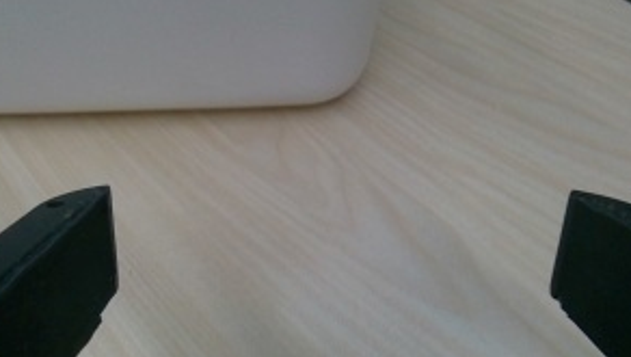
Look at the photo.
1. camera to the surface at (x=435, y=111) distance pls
It's about 25.2 cm away.
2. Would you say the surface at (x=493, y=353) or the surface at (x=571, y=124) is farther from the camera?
My answer is the surface at (x=571, y=124).
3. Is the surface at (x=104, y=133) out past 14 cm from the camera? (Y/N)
Y.
